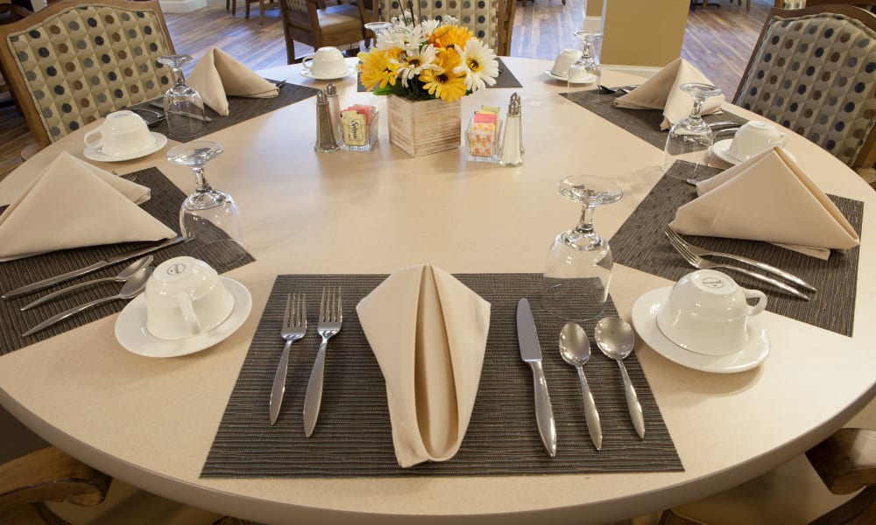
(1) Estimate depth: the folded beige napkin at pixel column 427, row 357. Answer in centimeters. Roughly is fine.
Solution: 69
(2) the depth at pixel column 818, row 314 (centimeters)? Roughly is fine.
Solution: 83
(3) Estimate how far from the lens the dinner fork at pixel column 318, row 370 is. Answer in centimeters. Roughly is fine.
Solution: 74
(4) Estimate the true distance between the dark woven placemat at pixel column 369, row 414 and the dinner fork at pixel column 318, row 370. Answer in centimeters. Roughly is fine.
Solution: 8
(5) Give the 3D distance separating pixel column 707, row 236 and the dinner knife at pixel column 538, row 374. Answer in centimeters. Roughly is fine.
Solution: 38
